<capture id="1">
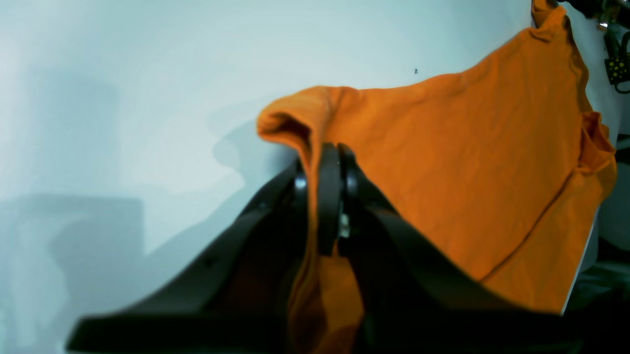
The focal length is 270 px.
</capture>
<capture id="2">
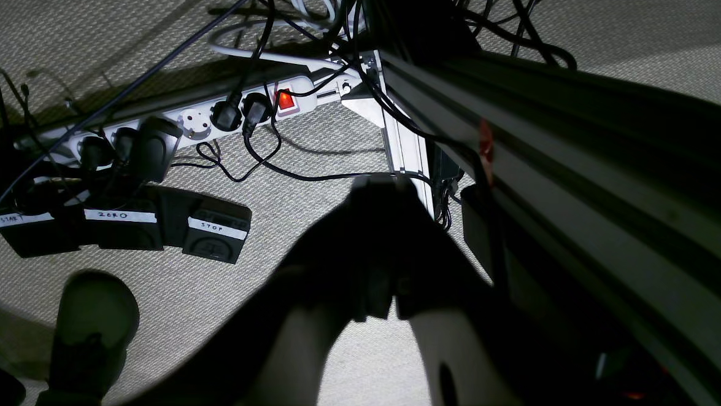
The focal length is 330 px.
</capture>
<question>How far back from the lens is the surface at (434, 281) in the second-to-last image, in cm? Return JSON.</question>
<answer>{"value_cm": 5.6}</answer>
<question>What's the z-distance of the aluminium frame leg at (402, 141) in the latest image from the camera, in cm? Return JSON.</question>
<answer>{"value_cm": 44.9}</answer>
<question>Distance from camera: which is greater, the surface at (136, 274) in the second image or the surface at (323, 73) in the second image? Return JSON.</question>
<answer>{"value": "surface at (136, 274) in the second image"}</answer>
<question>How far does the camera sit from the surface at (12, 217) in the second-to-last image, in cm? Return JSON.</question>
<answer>{"value_cm": 8.6}</answer>
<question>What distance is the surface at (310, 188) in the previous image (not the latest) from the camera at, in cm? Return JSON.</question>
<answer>{"value_cm": 9.7}</answer>
